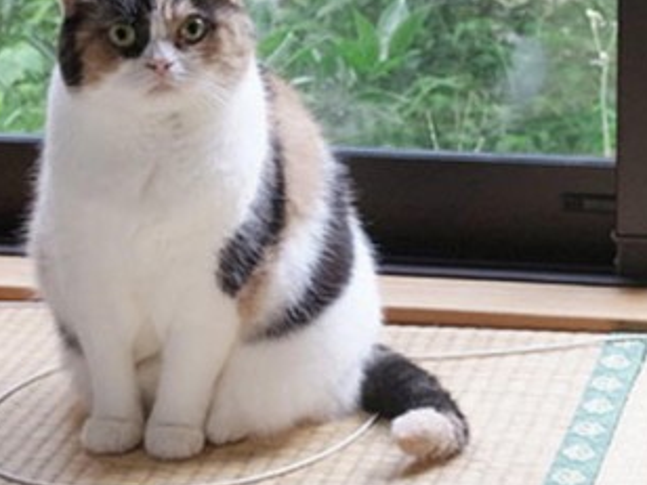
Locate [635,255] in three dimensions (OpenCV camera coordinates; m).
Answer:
(0.38, 0.01, 2.83)

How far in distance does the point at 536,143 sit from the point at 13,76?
0.69 m

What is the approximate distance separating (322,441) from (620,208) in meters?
0.59

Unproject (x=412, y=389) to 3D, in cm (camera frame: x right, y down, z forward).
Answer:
(9, 15, 243)

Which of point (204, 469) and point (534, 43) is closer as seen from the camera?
point (204, 469)

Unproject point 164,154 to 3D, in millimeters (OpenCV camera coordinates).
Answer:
(-159, -88, 2326)

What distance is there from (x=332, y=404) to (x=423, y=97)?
1.95ft

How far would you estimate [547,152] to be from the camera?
290 cm

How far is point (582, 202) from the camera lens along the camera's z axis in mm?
2877

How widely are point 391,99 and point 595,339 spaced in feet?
1.48

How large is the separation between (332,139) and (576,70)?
328mm

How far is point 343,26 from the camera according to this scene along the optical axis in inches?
115

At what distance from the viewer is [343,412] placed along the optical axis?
2476mm

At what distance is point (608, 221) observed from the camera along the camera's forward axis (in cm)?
287

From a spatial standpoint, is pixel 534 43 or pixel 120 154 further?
pixel 534 43

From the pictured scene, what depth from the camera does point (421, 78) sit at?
291 cm

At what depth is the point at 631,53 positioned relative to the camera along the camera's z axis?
2.76m

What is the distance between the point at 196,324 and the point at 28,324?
50 centimetres

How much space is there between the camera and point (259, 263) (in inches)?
93.5

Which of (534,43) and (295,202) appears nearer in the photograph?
(295,202)

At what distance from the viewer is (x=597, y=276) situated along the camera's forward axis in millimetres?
2862
